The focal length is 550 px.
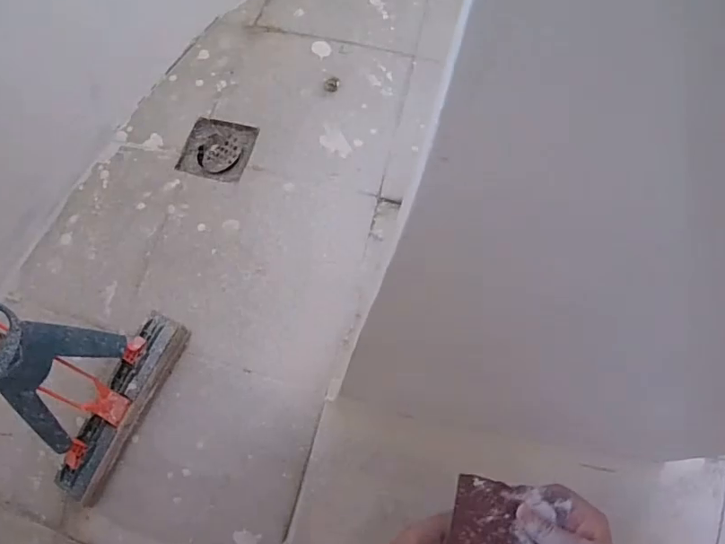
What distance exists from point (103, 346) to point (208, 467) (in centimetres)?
21.2

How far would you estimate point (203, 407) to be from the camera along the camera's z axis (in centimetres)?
69.7

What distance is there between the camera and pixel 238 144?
0.856m

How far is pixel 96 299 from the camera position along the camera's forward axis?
749 mm

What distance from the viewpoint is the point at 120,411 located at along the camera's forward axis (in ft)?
2.077

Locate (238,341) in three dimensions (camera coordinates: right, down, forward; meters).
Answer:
(-0.169, 0.095, 0.738)

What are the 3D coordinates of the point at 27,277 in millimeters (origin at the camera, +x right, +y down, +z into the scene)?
(-535, 8, 769)

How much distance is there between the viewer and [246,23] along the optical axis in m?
0.961

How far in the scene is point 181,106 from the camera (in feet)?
2.870

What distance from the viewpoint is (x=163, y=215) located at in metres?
0.799

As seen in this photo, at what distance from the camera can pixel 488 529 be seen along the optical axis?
0.395m

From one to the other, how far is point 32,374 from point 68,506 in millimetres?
263

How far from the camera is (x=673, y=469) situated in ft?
2.121

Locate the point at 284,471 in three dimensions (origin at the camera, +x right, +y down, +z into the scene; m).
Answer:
(-0.099, 0.258, 0.676)
